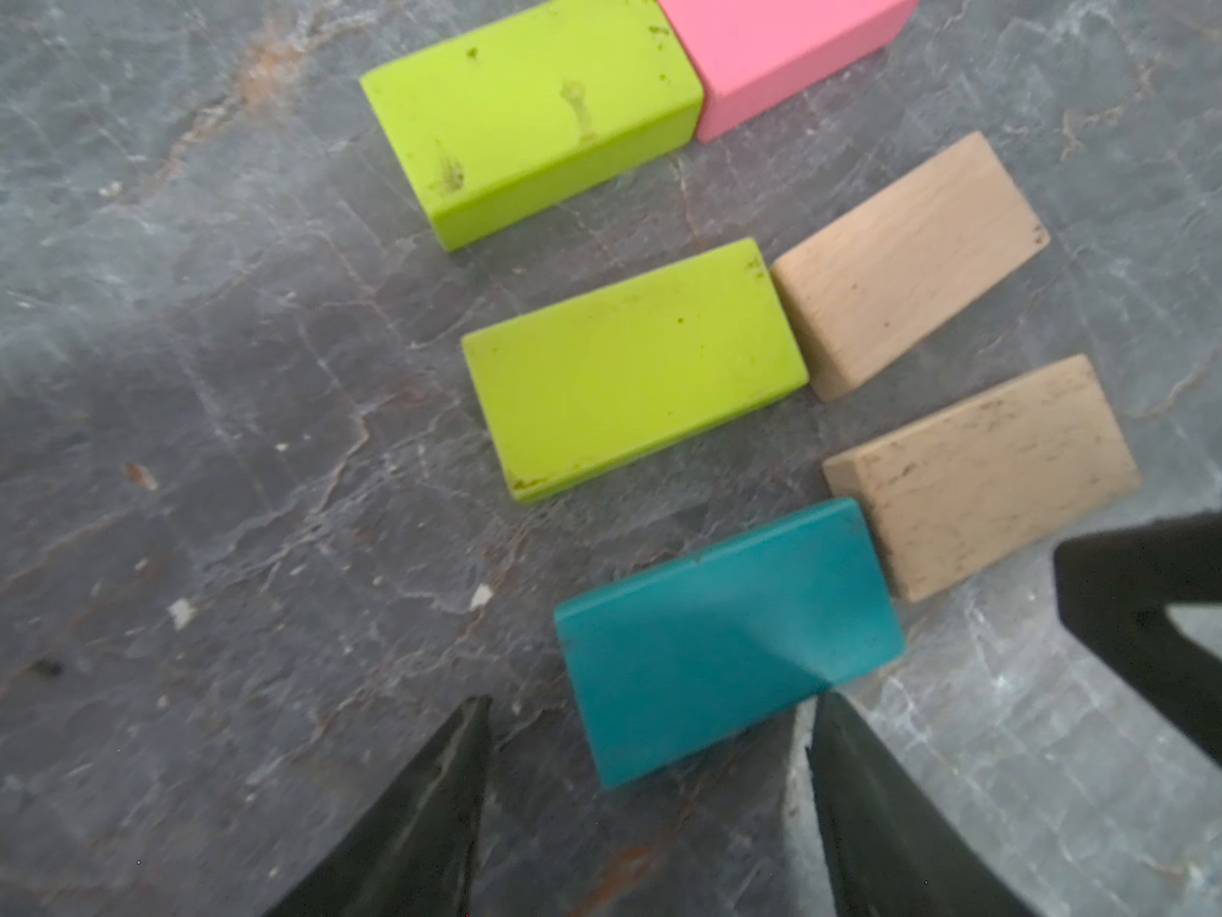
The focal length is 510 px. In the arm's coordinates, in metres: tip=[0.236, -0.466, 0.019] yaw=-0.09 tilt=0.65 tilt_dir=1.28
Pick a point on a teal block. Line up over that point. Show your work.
Teal block: pixel (724, 635)
Going straight down, the gripper lands at: (646, 734)
Error right in the picture ≈ 0.013 m
Error up in the picture ≈ 0.017 m
Picture right, in the arm's axes = (cos(yaw), sin(yaw)) = (cos(-0.09), sin(-0.09)) = (0.996, -0.090)
Picture up, in the arm's axes = (-sin(yaw), cos(yaw)) = (0.090, 0.996)
Move = error right · picture right + error up · picture up = 0.013 · (0.996, -0.090) + 0.017 · (0.090, 0.996) = (0.014, 0.016) m
Goal = tip + move = (0.236, -0.466) + (0.014, 0.016) = (0.250, -0.450) m
Distance to move = √(0.014² + 0.016²) = 0.021 m
Already lined up (within 0.02 m)? 0.021 ≥ 0.02, so no
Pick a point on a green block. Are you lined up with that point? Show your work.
Green block: pixel (525, 109)
Going straight down, the gripper lands at: (646, 734)
Error right in the picture ≈ -0.026 m
Error up in the picture ≈ 0.110 m
Picture right, in the arm's axes = (cos(yaw), sin(yaw)) = (cos(-0.09), sin(-0.09)) = (0.996, -0.090)
Picture up, in the arm's axes = (-sin(yaw), cos(yaw)) = (0.090, 0.996)
Move = error right · picture right + error up · picture up = -0.026 · (0.996, -0.090) + 0.110 · (0.090, 0.996) = (-0.016, 0.112) m
Goal = tip + move = (0.236, -0.466) + (-0.016, 0.112) = (0.220, -0.354) m
Distance to move = √((-0.016)² + 0.112²) = 0.113 m
Lined up (within 0.02 m)? 0.113 ≥ 0.02, so no
